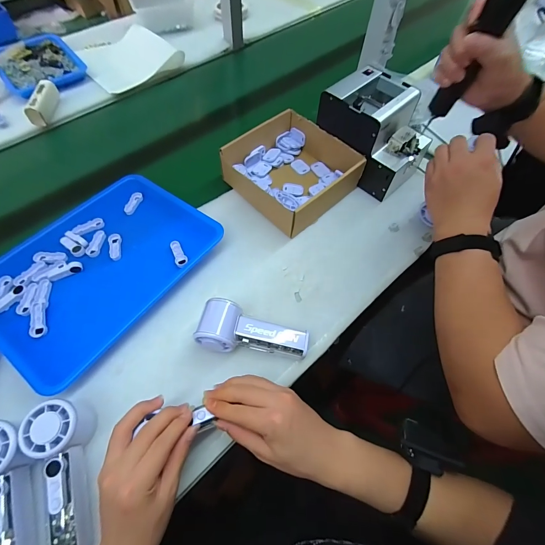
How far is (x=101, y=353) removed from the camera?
418mm

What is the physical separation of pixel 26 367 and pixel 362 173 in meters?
0.604

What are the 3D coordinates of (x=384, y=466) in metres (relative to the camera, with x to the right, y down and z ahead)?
(0.124, 0.216, 0.339)

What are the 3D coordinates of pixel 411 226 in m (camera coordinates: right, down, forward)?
(0.253, -0.084, 0.557)

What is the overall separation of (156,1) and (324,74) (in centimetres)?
50.8

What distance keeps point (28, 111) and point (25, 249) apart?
34.5cm

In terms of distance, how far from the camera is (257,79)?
3.105 ft

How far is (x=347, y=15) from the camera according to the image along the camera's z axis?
1012 mm

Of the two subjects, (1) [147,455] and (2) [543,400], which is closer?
(2) [543,400]

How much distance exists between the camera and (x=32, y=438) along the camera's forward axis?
32.8cm

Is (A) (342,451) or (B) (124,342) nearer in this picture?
(A) (342,451)

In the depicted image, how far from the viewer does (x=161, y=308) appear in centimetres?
46.7

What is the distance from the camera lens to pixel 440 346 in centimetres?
37.2

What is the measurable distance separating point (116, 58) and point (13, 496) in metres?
0.905

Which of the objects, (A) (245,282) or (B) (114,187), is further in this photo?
(B) (114,187)

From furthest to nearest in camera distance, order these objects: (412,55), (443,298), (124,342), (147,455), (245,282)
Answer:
(412,55) > (245,282) > (124,342) > (443,298) > (147,455)

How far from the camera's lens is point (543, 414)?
0.267 metres

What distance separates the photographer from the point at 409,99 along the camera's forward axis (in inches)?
20.64

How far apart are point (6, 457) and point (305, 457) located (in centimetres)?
31.4

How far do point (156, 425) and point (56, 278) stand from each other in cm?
30.7

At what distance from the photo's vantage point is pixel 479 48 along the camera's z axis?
388 millimetres

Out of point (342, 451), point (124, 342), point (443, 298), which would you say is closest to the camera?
point (342, 451)

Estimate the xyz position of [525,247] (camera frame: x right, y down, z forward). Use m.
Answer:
(0.339, -0.034, 0.411)
